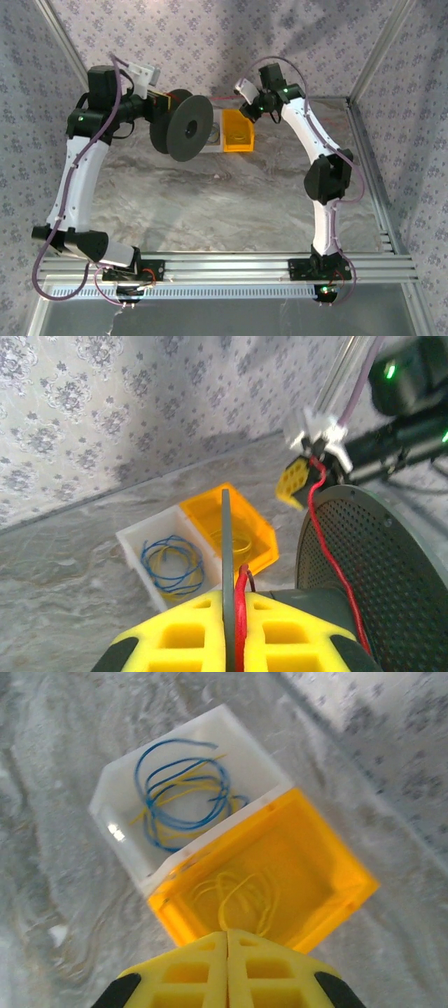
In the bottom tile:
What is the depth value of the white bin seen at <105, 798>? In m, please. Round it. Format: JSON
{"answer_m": 0.28}
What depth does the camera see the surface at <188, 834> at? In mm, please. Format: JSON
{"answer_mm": 306}
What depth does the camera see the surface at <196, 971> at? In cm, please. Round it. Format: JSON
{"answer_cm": 7}
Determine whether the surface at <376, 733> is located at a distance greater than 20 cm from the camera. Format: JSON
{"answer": true}
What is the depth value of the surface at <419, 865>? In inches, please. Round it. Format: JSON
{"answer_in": 13}
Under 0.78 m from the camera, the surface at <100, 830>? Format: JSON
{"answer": true}
